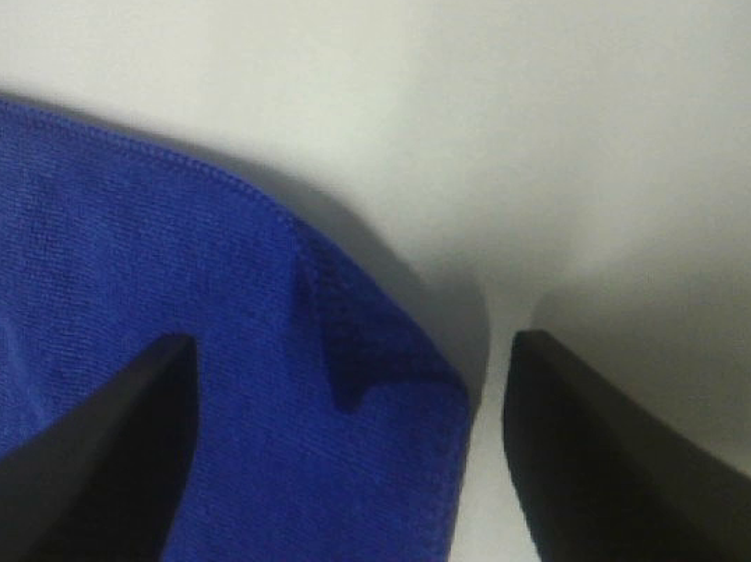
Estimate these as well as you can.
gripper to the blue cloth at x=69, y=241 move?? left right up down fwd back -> The blue cloth is 66 millimetres left, 5 millimetres up and 51 millimetres forward.
